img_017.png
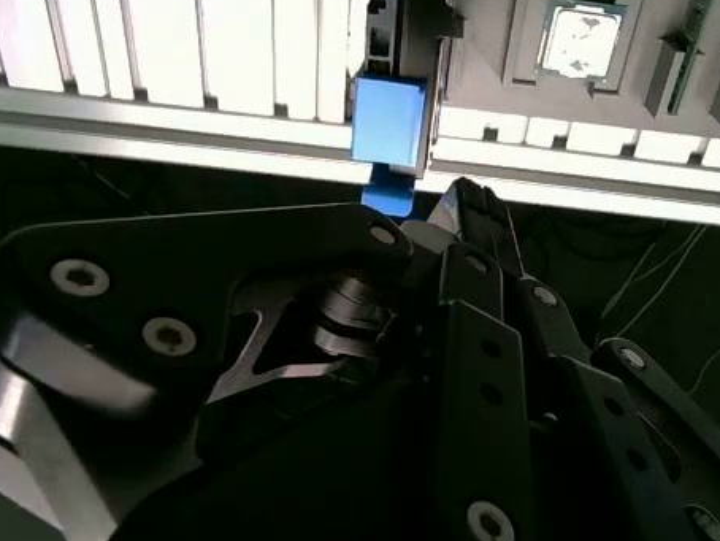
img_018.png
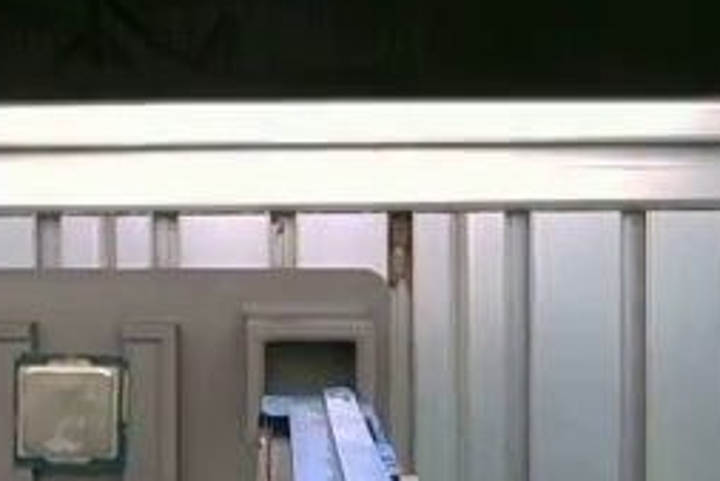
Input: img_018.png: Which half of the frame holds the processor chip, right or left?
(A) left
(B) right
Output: A
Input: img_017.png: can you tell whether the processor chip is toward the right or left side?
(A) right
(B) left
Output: A
